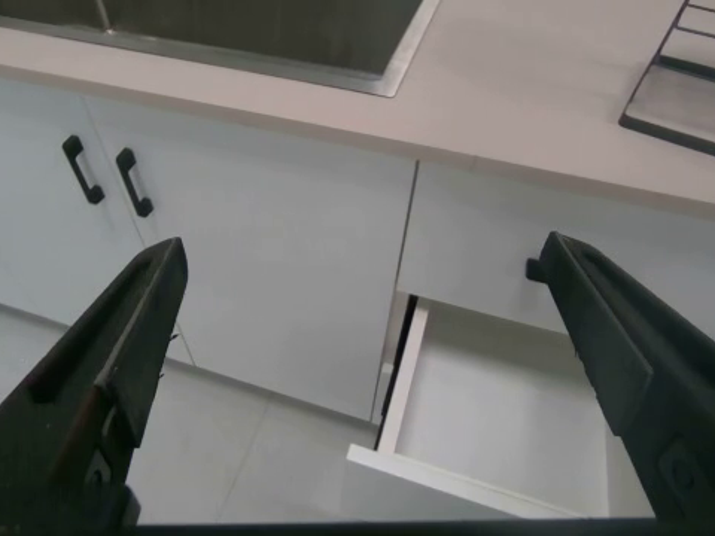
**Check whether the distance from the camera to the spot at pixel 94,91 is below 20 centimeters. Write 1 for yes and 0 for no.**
0

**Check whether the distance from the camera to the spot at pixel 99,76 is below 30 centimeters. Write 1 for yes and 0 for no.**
0

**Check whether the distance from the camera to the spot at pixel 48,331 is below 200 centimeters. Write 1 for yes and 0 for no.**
1

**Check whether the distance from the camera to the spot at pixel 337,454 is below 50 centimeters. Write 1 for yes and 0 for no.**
0

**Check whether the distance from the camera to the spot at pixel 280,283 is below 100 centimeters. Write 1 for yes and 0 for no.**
1

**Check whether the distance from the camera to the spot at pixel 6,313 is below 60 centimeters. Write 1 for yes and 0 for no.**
0

